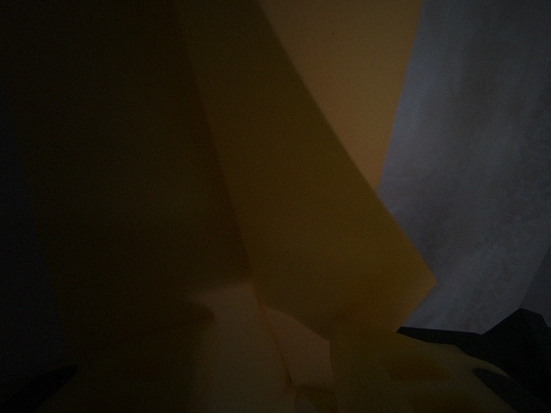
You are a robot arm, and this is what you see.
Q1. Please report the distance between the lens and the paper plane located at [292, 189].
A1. 7.7 cm

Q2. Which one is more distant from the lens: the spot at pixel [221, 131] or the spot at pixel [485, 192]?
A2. the spot at pixel [485, 192]

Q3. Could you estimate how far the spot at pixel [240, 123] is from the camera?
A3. 6.9 cm

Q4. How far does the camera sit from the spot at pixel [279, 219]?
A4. 8.0 cm

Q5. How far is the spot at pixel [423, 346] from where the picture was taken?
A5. 7.2 cm

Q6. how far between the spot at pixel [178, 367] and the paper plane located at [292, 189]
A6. 4.3 cm

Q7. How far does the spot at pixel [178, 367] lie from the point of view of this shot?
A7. 6.4 cm

